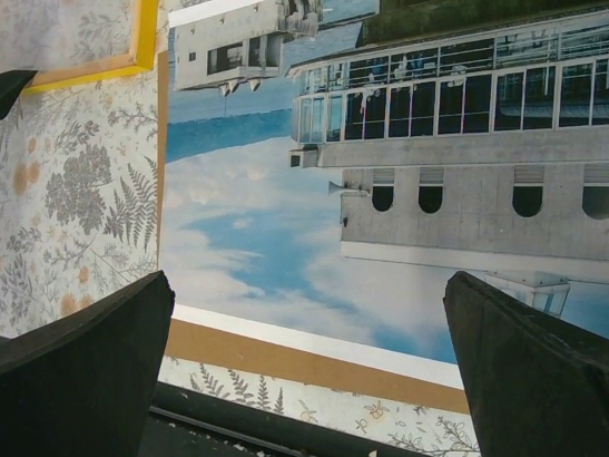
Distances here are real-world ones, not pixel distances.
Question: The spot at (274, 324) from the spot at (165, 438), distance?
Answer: About 0.191 m

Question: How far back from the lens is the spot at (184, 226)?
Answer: About 0.459 m

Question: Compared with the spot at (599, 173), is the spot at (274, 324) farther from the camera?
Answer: Yes

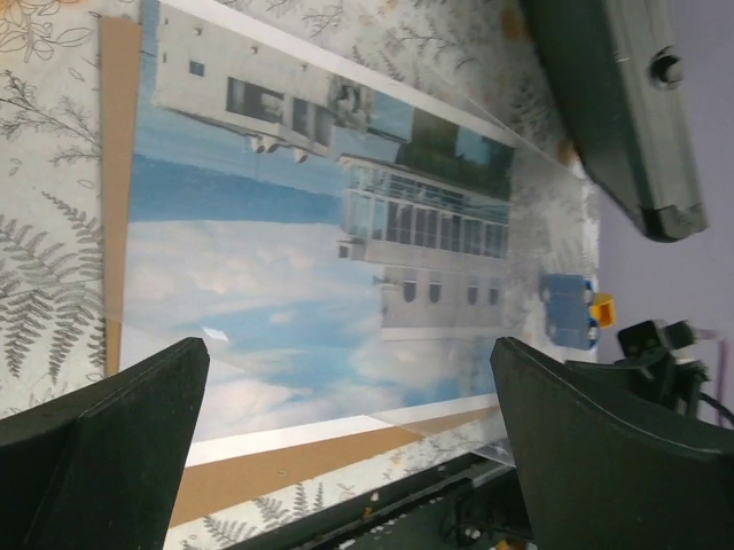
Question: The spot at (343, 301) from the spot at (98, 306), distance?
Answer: About 0.177 m

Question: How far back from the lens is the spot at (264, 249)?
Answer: About 0.342 m

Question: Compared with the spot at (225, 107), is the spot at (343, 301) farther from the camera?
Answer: Yes

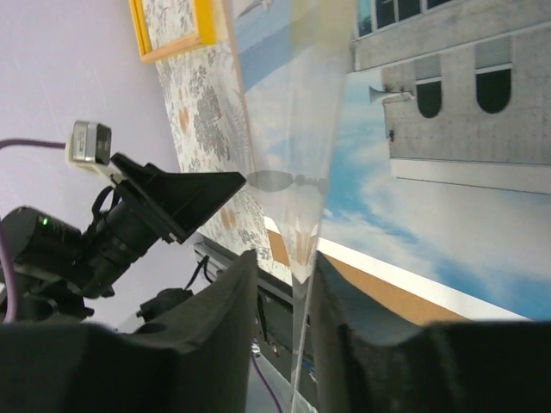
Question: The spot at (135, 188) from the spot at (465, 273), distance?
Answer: About 0.285 m

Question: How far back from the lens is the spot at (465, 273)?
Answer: About 0.195 m

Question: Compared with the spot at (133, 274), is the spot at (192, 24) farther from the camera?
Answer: No

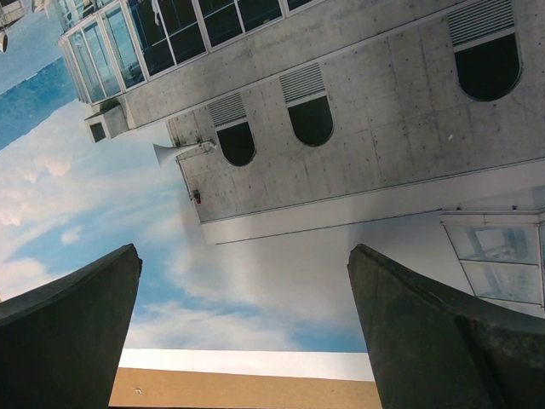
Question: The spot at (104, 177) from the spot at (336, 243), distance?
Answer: About 0.131 m

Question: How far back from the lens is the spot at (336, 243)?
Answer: About 0.159 m

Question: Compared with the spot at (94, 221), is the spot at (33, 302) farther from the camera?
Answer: No

